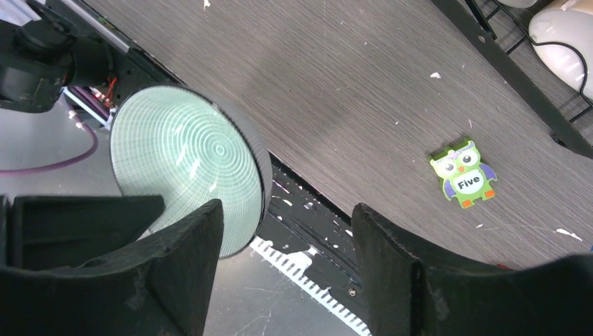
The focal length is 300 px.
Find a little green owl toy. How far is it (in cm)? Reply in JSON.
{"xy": [466, 175], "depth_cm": 32.7}
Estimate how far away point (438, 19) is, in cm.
30.6
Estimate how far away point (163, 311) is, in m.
0.079
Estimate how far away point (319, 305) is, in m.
0.449
